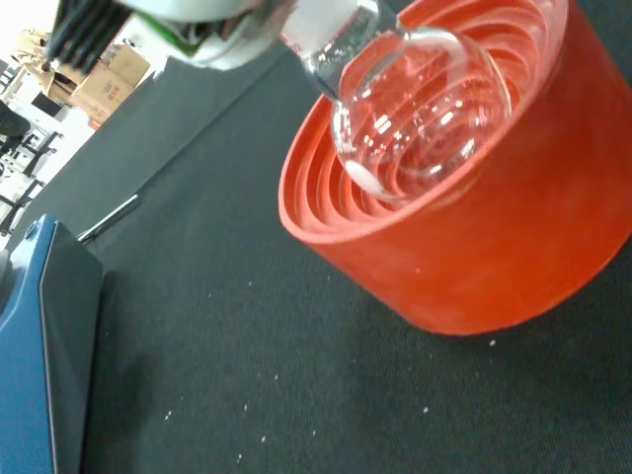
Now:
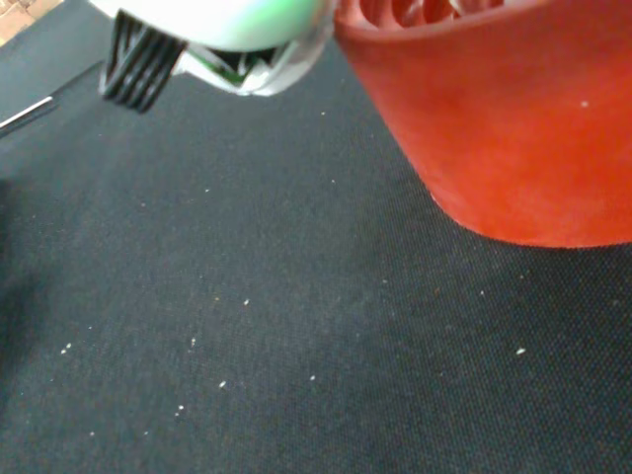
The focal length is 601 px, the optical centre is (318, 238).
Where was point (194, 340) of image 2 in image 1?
[245, 406]
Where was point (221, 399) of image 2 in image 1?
[263, 449]
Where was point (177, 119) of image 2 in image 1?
[228, 217]
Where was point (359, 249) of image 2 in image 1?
[343, 334]
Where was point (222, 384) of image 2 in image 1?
[263, 439]
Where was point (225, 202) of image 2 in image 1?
[262, 294]
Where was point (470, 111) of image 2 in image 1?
[363, 271]
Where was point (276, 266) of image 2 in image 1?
[294, 347]
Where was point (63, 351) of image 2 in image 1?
[167, 416]
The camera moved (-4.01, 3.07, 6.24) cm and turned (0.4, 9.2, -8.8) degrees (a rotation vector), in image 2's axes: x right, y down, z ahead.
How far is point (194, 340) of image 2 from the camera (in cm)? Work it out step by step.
In image 1: (245, 406)
Lens distortion: small
Without the rotation = (245, 406) rotated by (-0.4, -9.2, 8.8) degrees = (118, 396)
Parallax in x = 118 - 194 = -76 px
Pixels from centre = 118 - 318 = -200 px
Depth = (focal length * move right - pixels from centre * move ahead) / parallax = (601 * (-4.01) - (-200) * 6.24) / (-76) = (-2410.01 - (-1248)) / (-76) = -1162.01 / (-76) = 15.3 cm
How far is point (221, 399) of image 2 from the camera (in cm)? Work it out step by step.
In image 1: (263, 449)
Lens distortion: small
Without the rotation = (263, 449) rotated by (-0.4, -9.2, 8.8) degrees = (130, 442)
Parallax in x = 130 - 221 = -91 px
Pixels from centre = 130 - 318 = -188 px
Depth = (focal length * move right - pixels from centre * move ahead) / parallax = (601 * (-4.01) - (-188) * 6.24) / (-91) = (-2410.01 - (-1173.12)) / (-91) = -1236.89 / (-91) = 13.6 cm
